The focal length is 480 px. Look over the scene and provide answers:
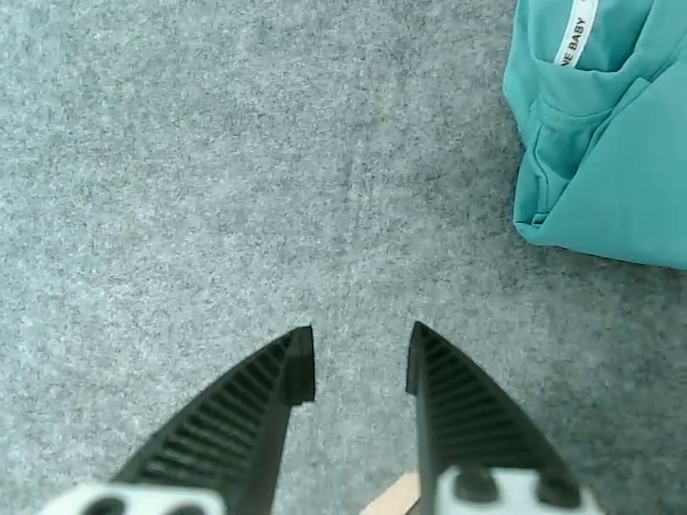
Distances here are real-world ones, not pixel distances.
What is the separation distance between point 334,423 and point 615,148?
0.606 ft

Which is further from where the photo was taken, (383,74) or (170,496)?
(383,74)

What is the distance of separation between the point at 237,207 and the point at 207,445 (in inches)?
7.21

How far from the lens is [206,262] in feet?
0.860

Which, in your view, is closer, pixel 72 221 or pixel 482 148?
pixel 482 148

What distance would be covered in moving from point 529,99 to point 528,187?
0.039m

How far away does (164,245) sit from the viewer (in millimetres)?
266

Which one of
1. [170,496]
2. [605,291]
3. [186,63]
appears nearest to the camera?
[170,496]

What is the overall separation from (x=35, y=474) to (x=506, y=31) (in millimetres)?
353

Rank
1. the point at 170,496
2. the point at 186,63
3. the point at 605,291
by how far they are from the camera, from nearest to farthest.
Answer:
the point at 170,496 < the point at 605,291 < the point at 186,63

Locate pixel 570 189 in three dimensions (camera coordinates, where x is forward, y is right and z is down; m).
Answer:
(0.206, 0.097, -0.029)

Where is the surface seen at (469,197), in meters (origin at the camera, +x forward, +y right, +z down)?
(0.239, 0.063, -0.030)

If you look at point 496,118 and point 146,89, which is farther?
point 146,89

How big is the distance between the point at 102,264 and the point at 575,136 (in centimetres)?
25.0

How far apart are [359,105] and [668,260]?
15.7 cm

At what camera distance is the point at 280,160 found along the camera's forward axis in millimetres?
254

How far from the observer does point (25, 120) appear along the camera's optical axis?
27.6cm

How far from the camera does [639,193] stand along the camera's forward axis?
20.5 centimetres

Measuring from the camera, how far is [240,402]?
100 mm

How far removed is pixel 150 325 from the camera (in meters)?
0.269

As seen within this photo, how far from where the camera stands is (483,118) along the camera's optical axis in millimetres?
237

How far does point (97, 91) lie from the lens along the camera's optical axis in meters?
0.268

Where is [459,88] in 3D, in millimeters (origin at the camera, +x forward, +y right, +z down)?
(238, 58, -83)
